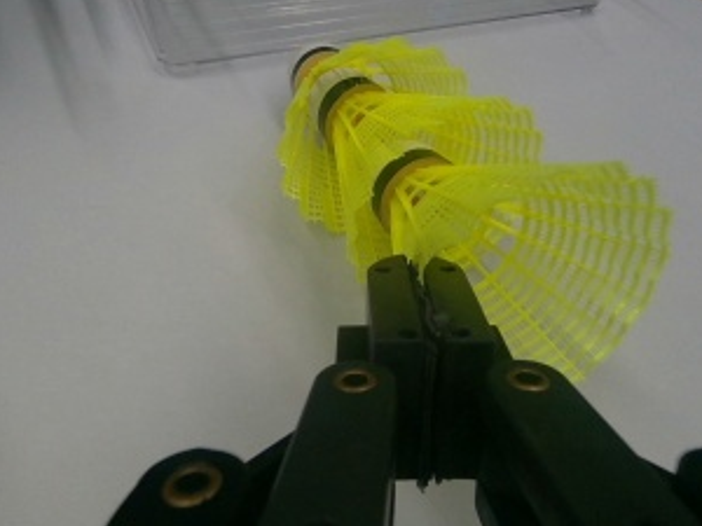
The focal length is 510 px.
Relative to the camera, the point at [244, 17] sits at a depth of 24.9 centimetres.
The point at [274, 358] lies at roughly 14.5 centimetres from the camera.
A string stretched from the point at [405, 237] to the point at [174, 148] would measure 11.9 centimetres.
When the point at [405, 237] and the point at [69, 295] are compared by camera distance, the farther is the point at [69, 295].
Between the point at [59, 316] and the point at [52, 40], the one that lies farther from the camera is the point at [52, 40].
The z-distance from the camera to the point at [174, 148] is 19.1 centimetres.
Straight-line distance, the point at [59, 316] to the point at [69, 295]: 0.7 centimetres.
